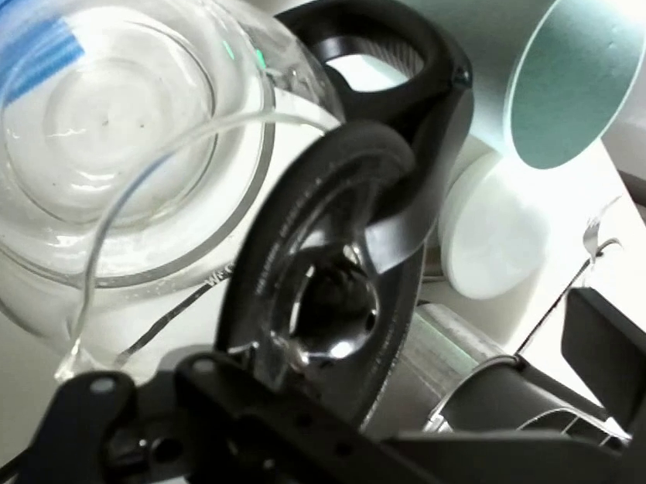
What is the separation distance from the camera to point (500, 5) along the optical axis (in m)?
0.238

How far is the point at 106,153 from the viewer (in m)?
0.280

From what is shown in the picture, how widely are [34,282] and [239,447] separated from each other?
0.756 ft

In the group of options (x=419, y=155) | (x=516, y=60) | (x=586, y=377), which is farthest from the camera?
(x=516, y=60)

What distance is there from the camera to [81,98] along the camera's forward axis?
262mm

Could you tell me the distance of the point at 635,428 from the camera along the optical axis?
90 mm

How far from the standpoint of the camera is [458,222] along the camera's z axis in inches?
16.14

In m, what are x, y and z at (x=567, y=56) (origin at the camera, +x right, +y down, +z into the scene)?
(0.122, -0.093, 0.288)

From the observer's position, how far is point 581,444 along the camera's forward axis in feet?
0.314

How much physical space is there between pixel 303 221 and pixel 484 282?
0.358 metres

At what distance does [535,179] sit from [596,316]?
1.156ft

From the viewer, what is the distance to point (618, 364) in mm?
134

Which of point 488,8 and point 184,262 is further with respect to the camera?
point 184,262

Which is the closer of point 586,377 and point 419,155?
point 586,377

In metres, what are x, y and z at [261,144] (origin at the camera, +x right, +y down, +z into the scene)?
(-0.035, -0.055, 0.316)

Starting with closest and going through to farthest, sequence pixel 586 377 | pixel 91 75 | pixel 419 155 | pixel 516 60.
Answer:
pixel 586 377, pixel 419 155, pixel 516 60, pixel 91 75

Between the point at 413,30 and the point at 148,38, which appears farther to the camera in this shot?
the point at 148,38

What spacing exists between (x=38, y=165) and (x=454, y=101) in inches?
7.57

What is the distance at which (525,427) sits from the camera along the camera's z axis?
0.348 m

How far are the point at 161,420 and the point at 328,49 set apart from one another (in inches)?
7.58

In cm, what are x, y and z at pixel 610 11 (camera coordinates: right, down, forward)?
(13.0, -10.4, 26.1)

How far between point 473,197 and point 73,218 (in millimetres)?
272

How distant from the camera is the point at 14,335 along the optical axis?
292 millimetres
